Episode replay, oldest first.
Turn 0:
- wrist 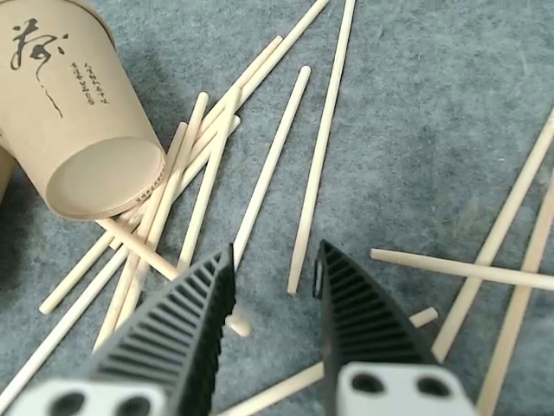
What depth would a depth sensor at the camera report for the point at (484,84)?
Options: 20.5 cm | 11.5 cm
20.5 cm

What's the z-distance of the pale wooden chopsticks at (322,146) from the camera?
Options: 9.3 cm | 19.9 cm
19.9 cm

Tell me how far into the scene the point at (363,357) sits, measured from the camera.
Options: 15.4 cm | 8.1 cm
8.1 cm

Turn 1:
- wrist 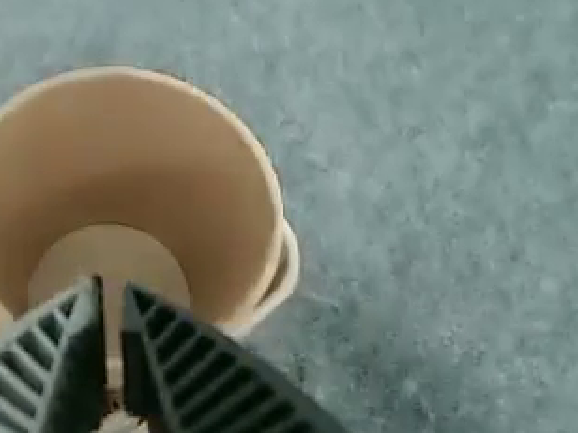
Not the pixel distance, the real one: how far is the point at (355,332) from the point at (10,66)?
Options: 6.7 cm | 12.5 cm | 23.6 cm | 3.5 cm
23.6 cm

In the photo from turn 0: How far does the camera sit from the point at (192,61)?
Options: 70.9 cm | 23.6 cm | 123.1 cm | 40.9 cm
23.6 cm

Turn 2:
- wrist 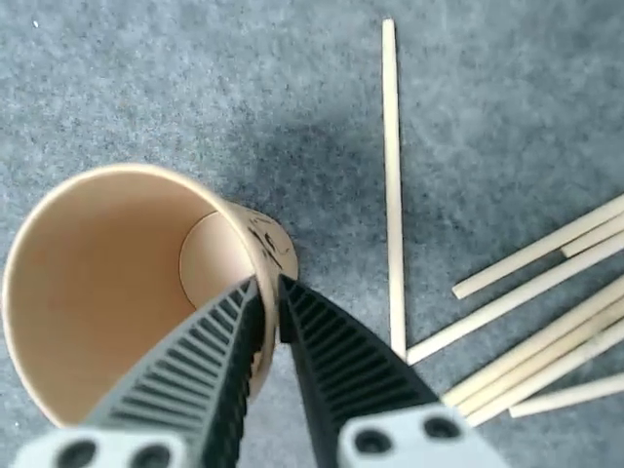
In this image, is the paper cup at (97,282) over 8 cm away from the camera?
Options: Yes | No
Yes

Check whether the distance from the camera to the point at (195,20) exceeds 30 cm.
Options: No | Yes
No

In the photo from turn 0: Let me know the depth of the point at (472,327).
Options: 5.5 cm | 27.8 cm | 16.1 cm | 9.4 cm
16.1 cm

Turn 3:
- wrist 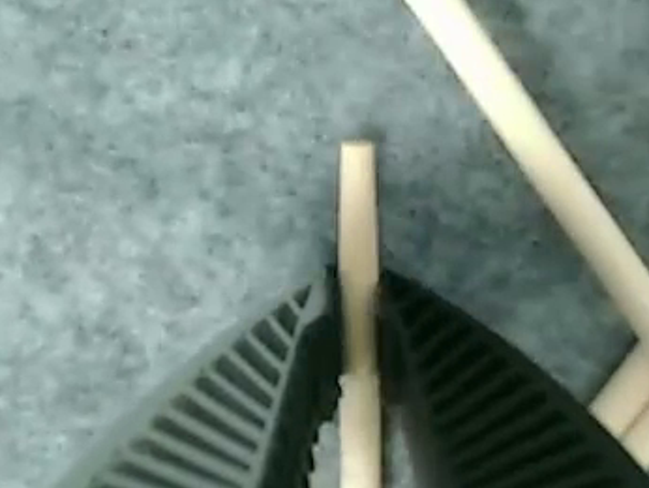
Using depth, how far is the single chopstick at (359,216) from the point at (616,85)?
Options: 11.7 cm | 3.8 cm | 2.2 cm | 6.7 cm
3.8 cm

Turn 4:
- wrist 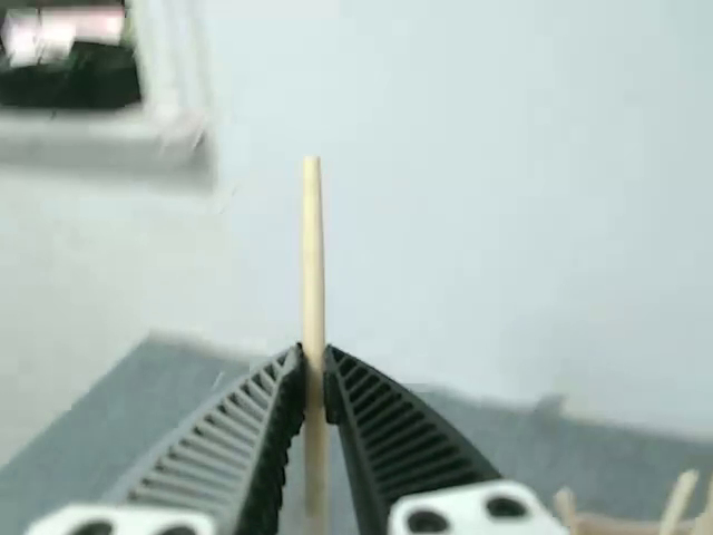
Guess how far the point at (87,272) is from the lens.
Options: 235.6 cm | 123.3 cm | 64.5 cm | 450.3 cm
64.5 cm

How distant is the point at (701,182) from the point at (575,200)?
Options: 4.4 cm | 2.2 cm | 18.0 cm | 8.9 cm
8.9 cm

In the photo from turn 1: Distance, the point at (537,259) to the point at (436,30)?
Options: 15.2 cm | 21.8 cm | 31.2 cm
15.2 cm

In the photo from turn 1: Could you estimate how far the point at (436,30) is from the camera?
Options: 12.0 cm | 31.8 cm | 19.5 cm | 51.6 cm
51.6 cm

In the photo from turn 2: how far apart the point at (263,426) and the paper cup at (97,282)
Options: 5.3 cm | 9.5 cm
9.5 cm

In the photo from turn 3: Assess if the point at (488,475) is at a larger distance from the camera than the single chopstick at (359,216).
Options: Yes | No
No

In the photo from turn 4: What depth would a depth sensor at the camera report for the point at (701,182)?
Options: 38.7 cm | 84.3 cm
38.7 cm

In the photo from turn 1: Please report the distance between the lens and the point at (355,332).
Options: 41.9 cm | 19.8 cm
41.9 cm

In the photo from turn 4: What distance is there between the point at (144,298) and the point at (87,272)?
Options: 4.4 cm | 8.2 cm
8.2 cm

